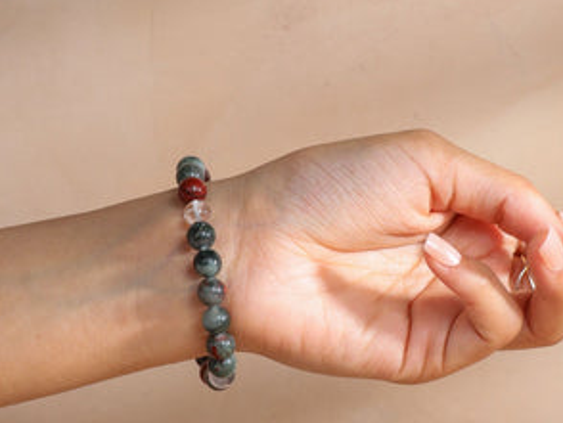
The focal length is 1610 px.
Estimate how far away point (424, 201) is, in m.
0.504
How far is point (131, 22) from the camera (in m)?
0.659
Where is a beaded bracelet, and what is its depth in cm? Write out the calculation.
Position in the image: (207, 268)
Opposite edges: (188, 155), (223, 387)
Size in the image = sqrt((223 - 188)^2 + (387 - 155)^2) = 235 px
Physical size ≈ 7.3 cm
Depth = focal length * physical size / size in the image = 1610 * 7.3 / 235 = 50.0 cm
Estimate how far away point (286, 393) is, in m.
0.640
